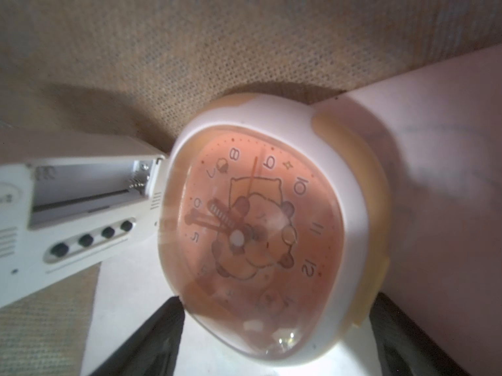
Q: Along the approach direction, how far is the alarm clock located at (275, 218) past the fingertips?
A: 1.2 centimeters
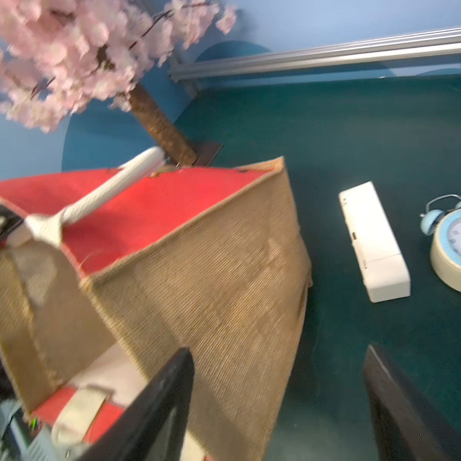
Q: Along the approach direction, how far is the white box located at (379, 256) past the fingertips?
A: 19.9 centimeters
